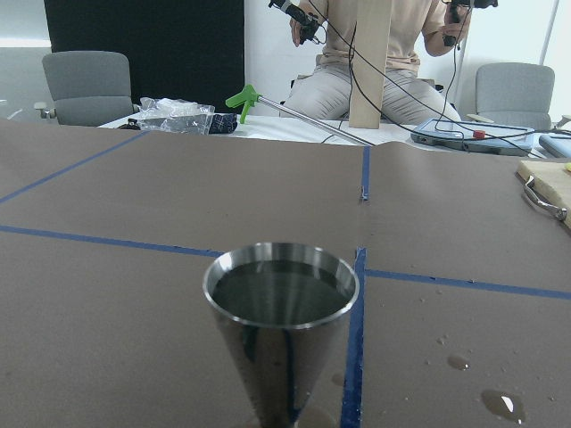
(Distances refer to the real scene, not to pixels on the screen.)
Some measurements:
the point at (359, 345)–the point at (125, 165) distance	0.452 m.
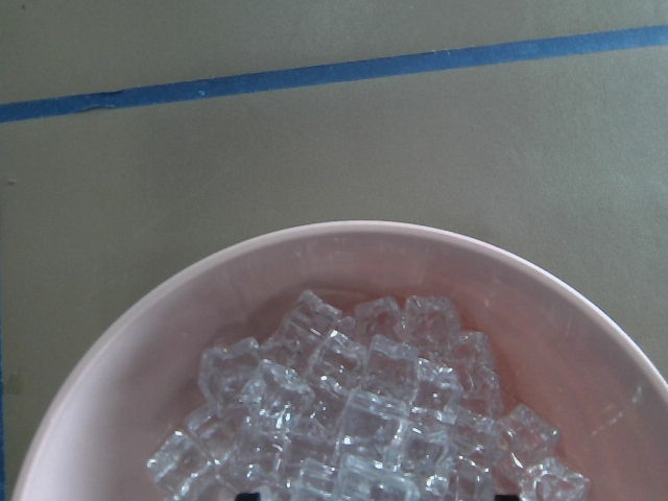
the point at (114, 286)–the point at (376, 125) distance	0.156 m.
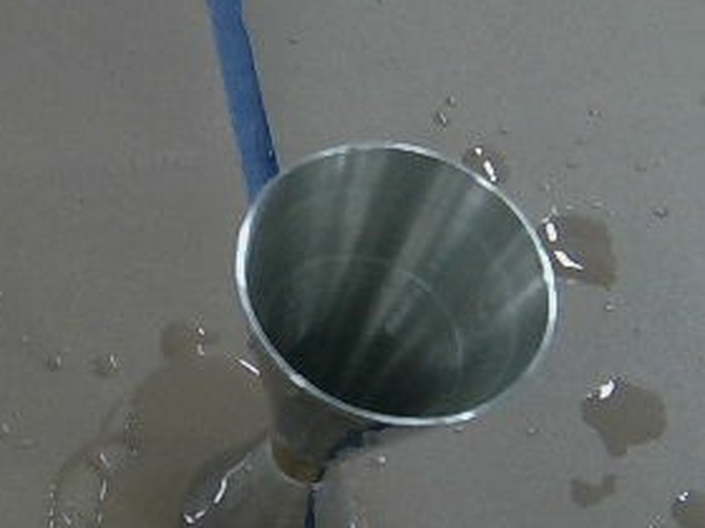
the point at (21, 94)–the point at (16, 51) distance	0.015 m.
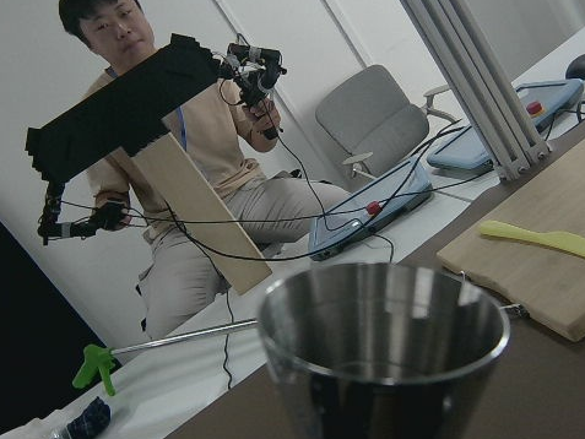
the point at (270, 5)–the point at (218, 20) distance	0.242 m.
